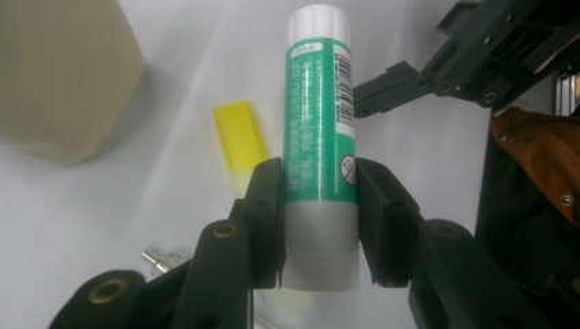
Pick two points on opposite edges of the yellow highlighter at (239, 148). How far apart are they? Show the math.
Physical span: about 2.2 cm
Edges: (223, 153), (261, 142)
Apparent span = sqrt((261 - 223)^2 + (153 - 142)^2) = 40 px
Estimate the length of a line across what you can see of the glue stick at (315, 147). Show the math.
Physical span: about 2.2 cm
Edges: (285, 147), (353, 147)
Apparent span = 353 - 285 = 68 px
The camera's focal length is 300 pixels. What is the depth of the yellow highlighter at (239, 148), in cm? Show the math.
Distance = focal length * physical span / apparent span = 300 * 2.2 / 40 = 16.5 cm
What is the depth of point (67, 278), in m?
0.15
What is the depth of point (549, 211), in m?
0.28
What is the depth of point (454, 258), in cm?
6.1
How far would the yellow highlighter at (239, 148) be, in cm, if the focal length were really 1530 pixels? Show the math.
Distance = focal length * physical span / apparent span = 1530 * 2.2 / 40 = 84.2 cm
